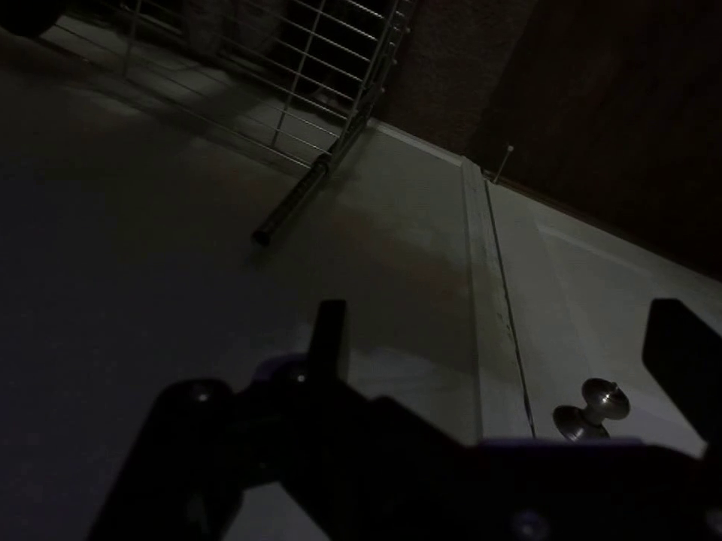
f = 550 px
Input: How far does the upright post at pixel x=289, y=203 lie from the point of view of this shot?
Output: 0.72 m
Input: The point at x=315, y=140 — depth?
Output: 1.13 m
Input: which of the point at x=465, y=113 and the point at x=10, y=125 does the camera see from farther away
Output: The point at x=465, y=113
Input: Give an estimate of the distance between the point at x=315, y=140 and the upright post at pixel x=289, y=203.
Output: 0.44 m
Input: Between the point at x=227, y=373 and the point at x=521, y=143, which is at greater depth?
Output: The point at x=521, y=143
